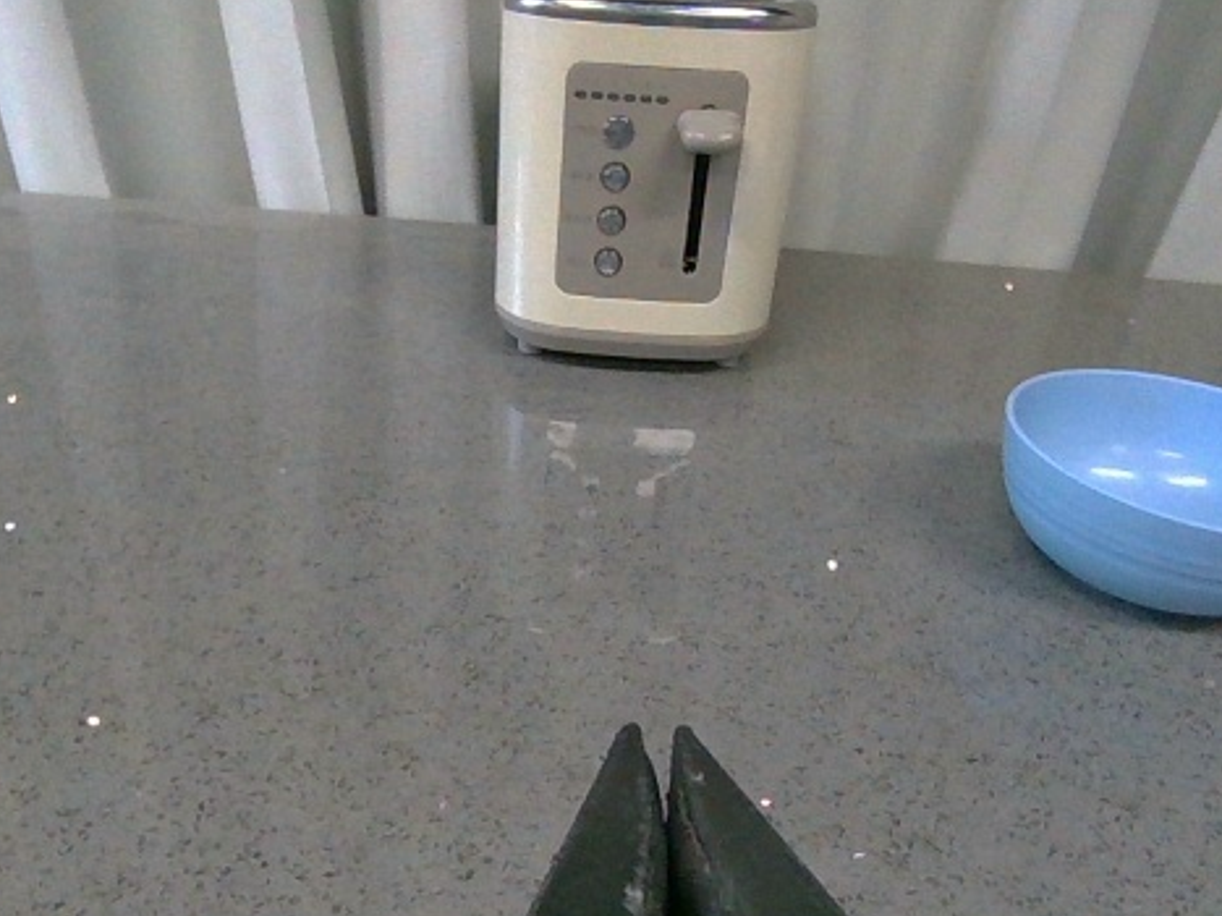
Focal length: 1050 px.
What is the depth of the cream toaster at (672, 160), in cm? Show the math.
Real size ≈ 14.4 cm
Opposite edges: (500, 150), (790, 168)
Apparent size = √((790 − 500)² + (168 − 150)²) = 291 px
Depth = focal length × real size ÷ apparent size = 1050 × 14.4 ÷ 291 = 52.0 cm
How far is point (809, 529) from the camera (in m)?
0.444
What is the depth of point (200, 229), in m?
0.792
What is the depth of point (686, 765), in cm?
9.1
